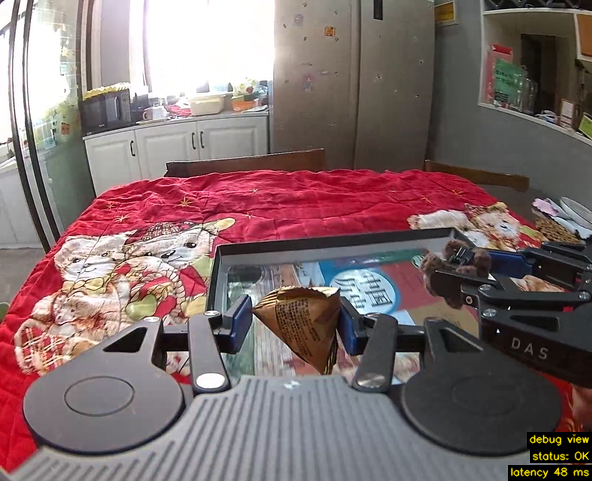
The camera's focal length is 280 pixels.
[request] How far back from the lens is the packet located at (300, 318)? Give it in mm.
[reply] 131 millimetres
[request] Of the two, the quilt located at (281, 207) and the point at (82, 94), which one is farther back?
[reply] the point at (82, 94)
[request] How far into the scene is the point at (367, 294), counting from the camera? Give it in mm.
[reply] 279 millimetres
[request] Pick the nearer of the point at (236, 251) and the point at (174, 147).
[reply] the point at (236, 251)
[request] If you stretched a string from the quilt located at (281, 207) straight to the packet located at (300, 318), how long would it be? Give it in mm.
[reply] 349 millimetres
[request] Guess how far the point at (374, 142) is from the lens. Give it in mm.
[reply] 1410 millimetres
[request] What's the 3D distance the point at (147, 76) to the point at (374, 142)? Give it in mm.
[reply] 1841 millimetres
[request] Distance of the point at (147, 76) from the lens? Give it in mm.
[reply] 1739 millimetres
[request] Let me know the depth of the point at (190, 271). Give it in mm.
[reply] 317 millimetres
